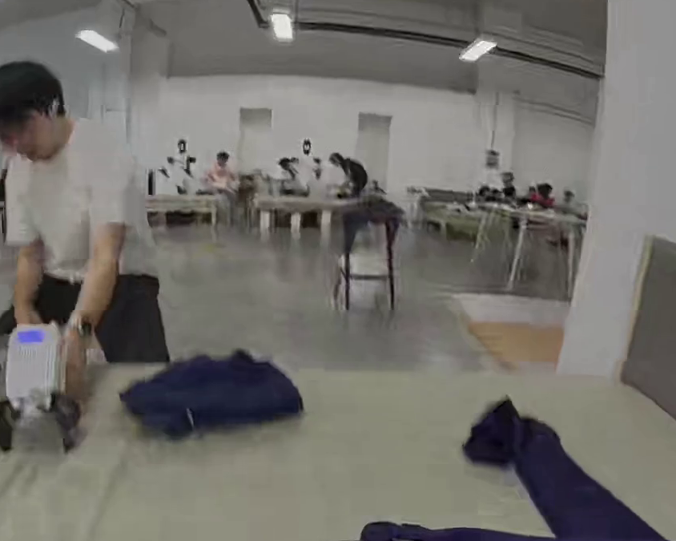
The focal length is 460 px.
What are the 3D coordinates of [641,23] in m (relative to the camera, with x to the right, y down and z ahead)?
(0.902, -0.832, 1.104)

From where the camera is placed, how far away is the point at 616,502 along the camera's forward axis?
503 mm

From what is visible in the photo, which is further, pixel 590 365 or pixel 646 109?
pixel 590 365

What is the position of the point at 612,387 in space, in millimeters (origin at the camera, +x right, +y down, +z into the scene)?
(683, 268, 969)

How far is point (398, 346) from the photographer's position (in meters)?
2.519

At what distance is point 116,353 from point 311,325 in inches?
67.71

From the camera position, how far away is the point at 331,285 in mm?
3856

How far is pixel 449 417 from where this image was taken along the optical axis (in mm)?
797

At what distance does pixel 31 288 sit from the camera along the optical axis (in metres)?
1.119

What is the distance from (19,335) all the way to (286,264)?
4018 millimetres

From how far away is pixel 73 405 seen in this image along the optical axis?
2.169 feet

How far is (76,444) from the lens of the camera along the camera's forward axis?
0.636 meters

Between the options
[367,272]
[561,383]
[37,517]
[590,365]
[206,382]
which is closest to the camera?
[37,517]

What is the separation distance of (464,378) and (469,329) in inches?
77.76

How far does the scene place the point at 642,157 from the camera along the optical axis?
1.139 meters

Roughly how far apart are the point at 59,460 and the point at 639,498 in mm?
927

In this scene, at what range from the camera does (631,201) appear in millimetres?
1192

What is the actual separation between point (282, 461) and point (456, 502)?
0.266 meters

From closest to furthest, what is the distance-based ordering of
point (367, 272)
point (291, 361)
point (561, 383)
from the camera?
point (561, 383) < point (291, 361) < point (367, 272)

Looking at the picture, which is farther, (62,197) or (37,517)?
(62,197)

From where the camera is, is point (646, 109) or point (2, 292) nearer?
point (646, 109)

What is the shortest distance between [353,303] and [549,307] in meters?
1.718

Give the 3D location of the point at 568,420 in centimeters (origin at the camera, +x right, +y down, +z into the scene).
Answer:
(46.2, 28.7, 79.7)
